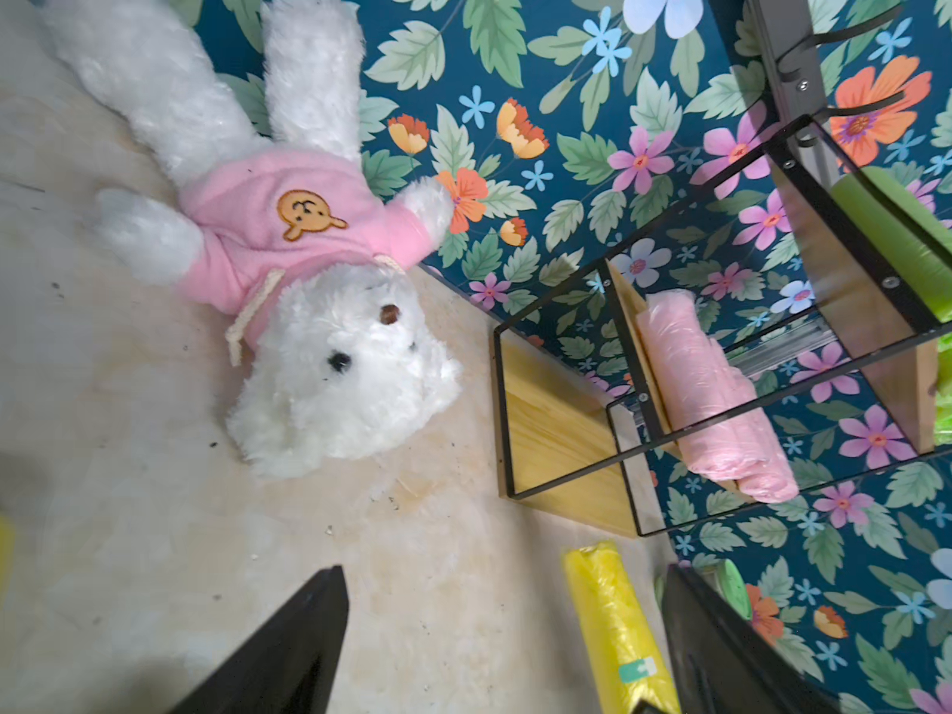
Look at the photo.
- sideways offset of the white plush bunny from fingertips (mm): left 140
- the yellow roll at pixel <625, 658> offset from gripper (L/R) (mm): right 84
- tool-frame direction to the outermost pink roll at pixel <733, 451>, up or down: down
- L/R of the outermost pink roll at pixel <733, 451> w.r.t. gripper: right
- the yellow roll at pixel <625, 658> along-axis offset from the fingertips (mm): 110
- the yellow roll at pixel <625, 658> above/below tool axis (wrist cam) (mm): down 232
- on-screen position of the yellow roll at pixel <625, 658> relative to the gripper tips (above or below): below
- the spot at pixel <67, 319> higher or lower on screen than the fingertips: higher
